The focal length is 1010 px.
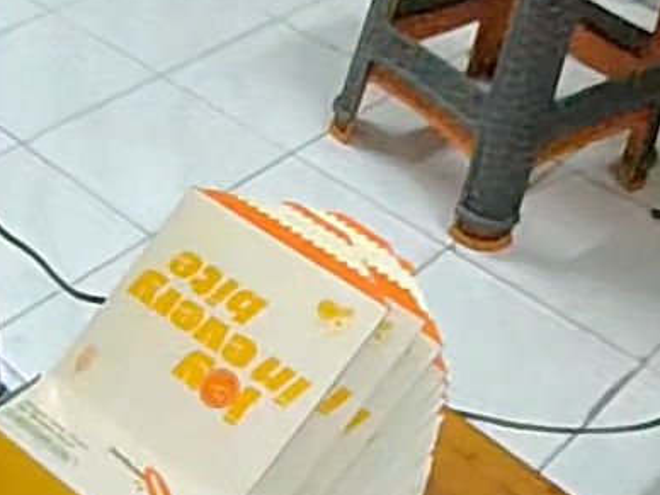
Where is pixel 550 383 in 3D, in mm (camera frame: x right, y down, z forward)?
(295, 187, 1436)

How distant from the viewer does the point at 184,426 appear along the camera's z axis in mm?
416

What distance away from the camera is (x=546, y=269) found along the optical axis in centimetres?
155.1

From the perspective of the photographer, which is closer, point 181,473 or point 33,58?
point 181,473

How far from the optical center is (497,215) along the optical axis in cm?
150.3

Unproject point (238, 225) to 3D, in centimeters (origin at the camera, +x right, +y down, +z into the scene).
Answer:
(-4.2, -1.0, 46.0)

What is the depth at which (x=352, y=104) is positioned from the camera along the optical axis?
1741mm

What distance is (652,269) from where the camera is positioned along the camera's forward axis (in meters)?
1.607

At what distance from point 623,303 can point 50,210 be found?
0.840m

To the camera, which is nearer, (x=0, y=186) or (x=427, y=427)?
(x=427, y=427)

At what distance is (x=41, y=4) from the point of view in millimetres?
2138

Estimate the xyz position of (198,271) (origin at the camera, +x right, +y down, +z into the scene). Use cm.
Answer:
(-5.9, 1.1, 44.8)

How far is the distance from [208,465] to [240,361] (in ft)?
0.155

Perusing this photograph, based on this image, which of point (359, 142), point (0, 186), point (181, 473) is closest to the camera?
point (181, 473)

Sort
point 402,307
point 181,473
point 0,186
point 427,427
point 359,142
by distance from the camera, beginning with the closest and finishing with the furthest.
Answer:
point 181,473, point 402,307, point 427,427, point 0,186, point 359,142

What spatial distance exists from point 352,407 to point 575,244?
3.997 feet

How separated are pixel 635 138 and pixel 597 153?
0.058m

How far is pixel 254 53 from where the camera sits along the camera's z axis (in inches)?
79.81

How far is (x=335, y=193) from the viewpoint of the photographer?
1.737 metres

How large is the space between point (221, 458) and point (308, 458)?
0.046 metres

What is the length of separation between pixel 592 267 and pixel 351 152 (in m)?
0.448

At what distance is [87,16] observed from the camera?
210.5cm
